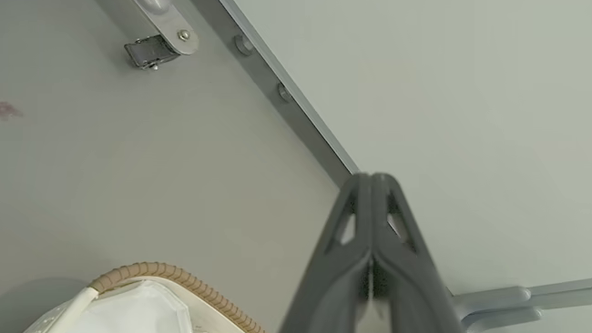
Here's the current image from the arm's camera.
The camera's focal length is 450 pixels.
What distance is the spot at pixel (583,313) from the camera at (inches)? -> 31.9 inches
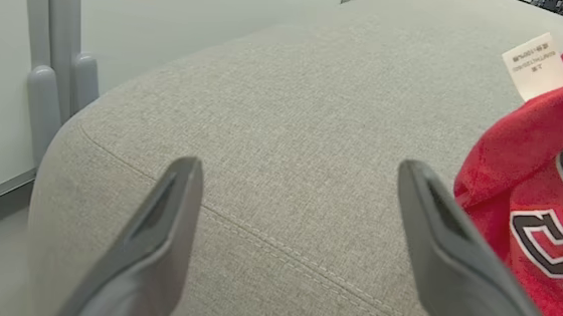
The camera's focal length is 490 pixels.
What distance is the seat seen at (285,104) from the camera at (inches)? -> 16.7 inches
